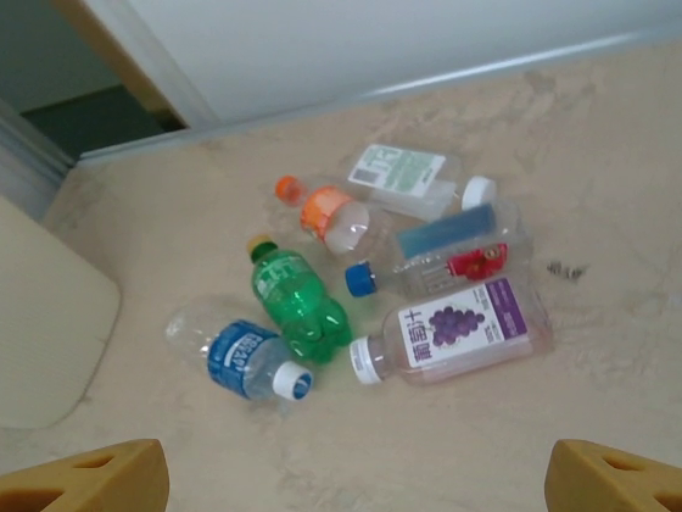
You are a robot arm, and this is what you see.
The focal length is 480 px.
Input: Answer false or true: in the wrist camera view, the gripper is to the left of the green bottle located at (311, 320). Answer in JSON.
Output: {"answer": "false"}
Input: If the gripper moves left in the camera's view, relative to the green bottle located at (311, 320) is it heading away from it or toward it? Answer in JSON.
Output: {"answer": "toward it"}
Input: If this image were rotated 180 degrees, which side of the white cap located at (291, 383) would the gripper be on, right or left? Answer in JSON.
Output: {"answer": "left"}
